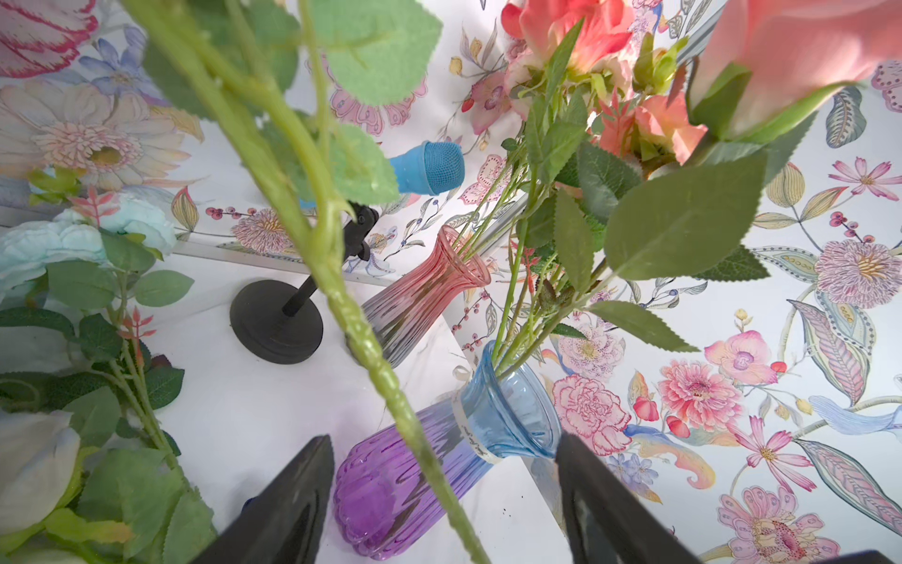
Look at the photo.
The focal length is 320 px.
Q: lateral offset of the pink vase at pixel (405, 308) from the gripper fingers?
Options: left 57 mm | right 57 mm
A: left 57 mm
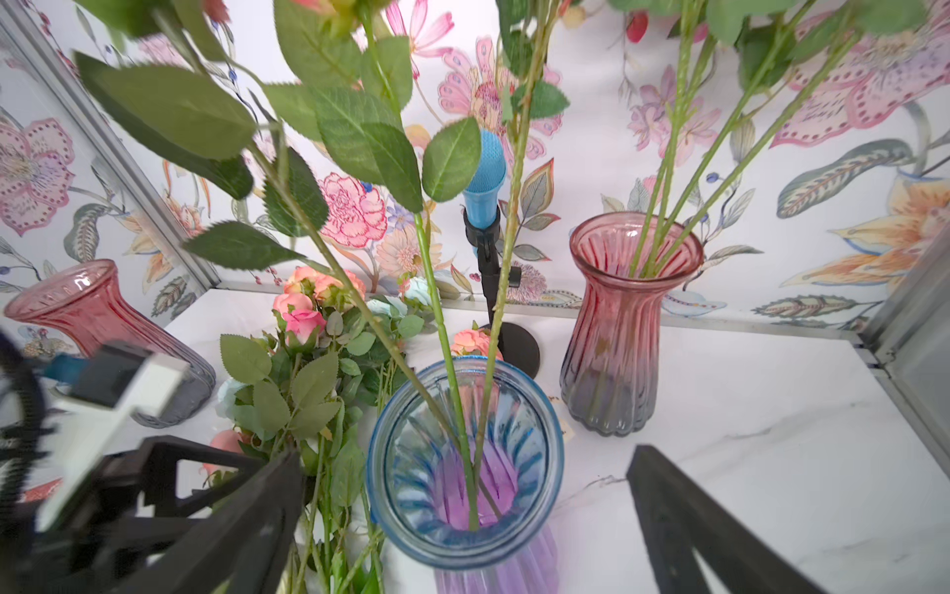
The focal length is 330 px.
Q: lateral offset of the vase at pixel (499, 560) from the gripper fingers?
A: right 14 mm
